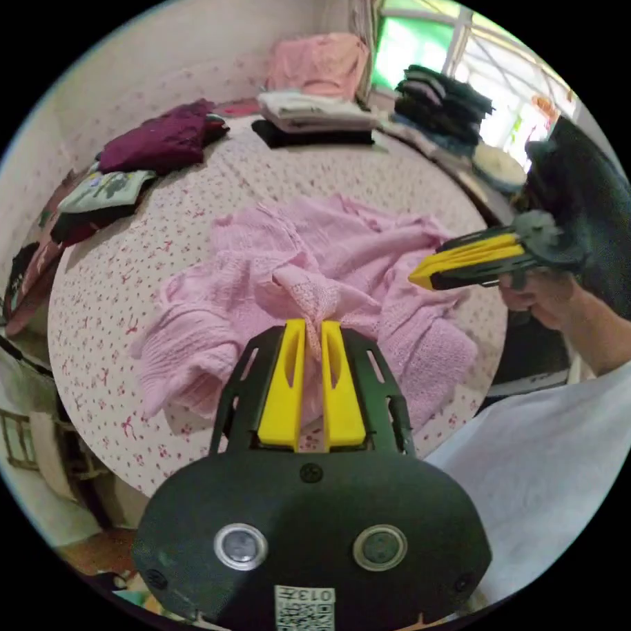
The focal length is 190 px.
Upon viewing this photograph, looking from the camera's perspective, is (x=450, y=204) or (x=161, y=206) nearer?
(x=161, y=206)

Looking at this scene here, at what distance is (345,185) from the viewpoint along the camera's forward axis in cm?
35.3

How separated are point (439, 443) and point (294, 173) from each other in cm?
53.6

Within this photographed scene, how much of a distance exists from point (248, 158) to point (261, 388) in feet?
1.783

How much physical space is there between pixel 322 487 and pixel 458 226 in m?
0.533

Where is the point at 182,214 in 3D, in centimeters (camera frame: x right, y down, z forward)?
(-24.7, -19.1, 28.5)

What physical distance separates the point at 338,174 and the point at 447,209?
282 mm

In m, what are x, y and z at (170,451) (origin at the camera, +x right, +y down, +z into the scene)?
(-0.164, 0.152, 0.148)

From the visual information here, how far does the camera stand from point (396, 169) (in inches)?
16.84

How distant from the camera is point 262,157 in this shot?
1.258 feet

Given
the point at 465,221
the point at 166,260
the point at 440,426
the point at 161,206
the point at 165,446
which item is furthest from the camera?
the point at 465,221

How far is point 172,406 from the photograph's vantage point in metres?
0.170

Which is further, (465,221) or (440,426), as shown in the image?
(465,221)

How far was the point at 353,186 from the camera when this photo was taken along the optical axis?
355 mm

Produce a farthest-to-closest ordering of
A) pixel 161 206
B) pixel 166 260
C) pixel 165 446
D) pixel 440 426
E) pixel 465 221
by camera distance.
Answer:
pixel 465 221 > pixel 161 206 > pixel 166 260 > pixel 440 426 > pixel 165 446

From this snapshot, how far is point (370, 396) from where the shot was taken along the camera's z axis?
0.073 m

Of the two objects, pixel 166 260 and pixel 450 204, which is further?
pixel 450 204

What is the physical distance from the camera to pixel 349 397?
0.074 meters

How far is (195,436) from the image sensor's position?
0.528 ft

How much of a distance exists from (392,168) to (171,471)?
2.486 feet

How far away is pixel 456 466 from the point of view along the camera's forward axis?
0.461 feet

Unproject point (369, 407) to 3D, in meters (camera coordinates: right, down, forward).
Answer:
(0.021, 0.036, 0.069)

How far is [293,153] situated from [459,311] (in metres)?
0.520
